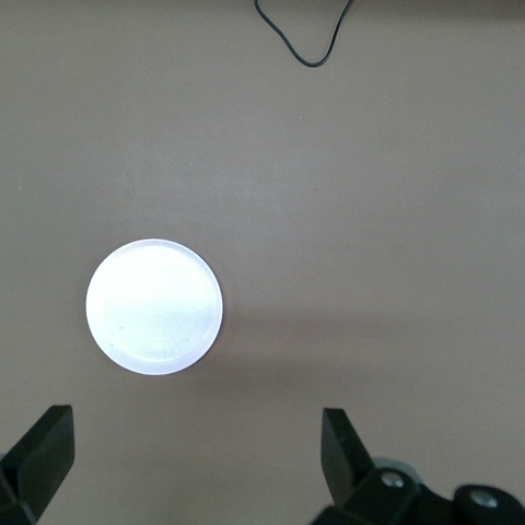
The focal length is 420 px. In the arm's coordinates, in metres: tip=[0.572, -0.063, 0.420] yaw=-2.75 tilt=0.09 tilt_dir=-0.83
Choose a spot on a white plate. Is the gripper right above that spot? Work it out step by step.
White plate: at (154, 306)
Spot straight below the gripper: (228, 298)
Error right in the picture ≈ -0.100 m
Error up in the picture ≈ -0.009 m
Picture right, in the arm's axes = (cos(yaw), sin(yaw)) = (cos(-2.75), sin(-2.75)) = (-0.924, -0.382)
Picture up, in the arm's axes = (-sin(yaw), cos(yaw)) = (0.382, -0.924)
Move = error right × picture right + error up × picture up = -0.100 × (-0.924, -0.382) + (-0.009) × (0.382, -0.924) = (0.089, 0.047) m
Goal = tip + move = (0.572, -0.063) + (0.089, 0.047) = (0.661, -0.016) m
Distance to move = √(0.089² + 0.047²) = 0.101 m
Lined up (within 0.02 m)? 0.101 ≥ 0.02, so no
